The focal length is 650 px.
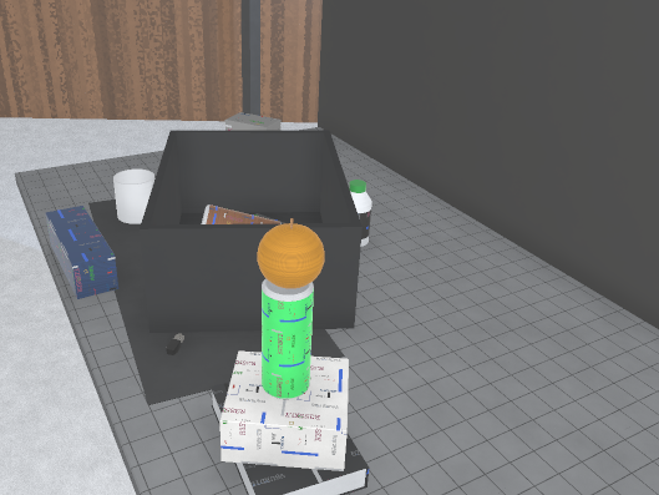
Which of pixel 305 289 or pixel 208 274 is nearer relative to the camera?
pixel 305 289

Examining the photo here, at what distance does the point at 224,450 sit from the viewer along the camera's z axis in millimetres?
695

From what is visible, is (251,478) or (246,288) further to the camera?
(246,288)

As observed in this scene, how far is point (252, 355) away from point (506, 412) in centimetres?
33.2

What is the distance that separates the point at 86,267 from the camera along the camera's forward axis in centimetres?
99.1

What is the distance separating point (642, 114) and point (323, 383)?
61.8cm

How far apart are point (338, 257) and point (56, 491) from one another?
1134mm

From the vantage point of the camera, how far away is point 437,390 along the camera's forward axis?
2.852 ft

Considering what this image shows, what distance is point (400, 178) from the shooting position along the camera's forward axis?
148.9 centimetres

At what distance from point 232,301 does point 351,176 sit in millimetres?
635

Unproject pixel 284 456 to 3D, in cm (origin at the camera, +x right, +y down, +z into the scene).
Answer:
(-4.8, 22.1, 69.5)

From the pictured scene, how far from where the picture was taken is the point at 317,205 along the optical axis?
1.303 metres

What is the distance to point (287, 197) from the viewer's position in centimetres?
128.8

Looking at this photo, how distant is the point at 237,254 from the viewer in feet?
2.939

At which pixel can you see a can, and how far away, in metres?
(285,339), 0.664 metres

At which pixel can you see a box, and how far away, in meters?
(287, 422), 0.679 meters

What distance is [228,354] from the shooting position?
0.910 m

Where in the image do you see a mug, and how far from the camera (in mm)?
(132,195), 1207 mm

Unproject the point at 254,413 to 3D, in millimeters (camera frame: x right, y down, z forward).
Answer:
(-79, 174, 687)
